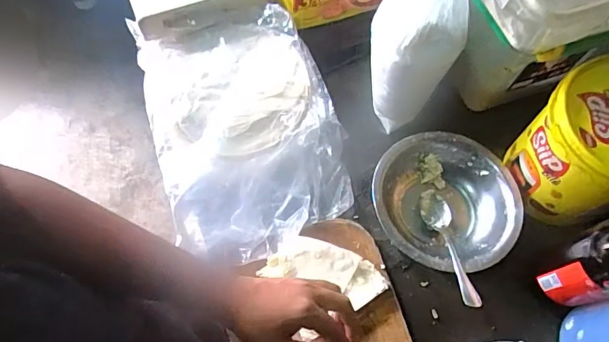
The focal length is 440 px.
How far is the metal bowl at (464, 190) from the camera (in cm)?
57.2
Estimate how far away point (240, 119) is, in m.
0.592
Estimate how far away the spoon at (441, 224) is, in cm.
54.3
